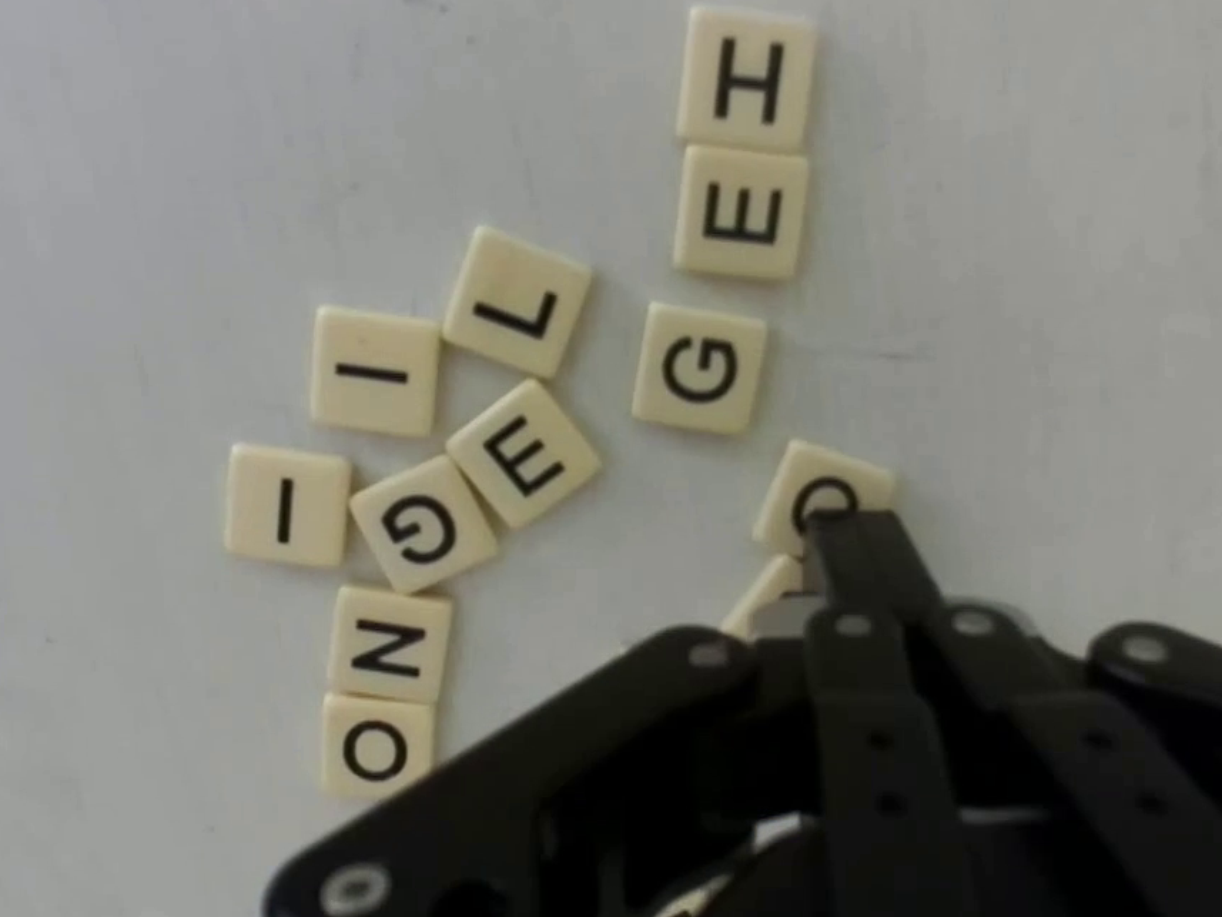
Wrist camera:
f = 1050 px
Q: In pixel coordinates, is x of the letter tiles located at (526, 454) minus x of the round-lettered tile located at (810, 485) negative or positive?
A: negative
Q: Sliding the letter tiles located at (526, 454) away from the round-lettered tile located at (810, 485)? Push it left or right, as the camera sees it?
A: left
